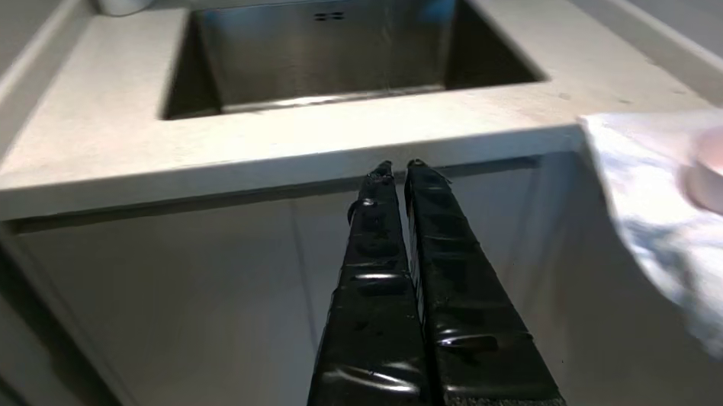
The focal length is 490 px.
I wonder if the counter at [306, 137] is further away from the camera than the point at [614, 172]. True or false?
true
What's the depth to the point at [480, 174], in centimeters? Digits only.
60.5
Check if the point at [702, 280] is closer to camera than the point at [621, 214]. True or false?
true
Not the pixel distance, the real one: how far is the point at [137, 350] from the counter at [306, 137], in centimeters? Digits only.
43.1
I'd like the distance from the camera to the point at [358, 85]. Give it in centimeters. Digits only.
104.2
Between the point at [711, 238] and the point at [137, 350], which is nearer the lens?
point at [711, 238]
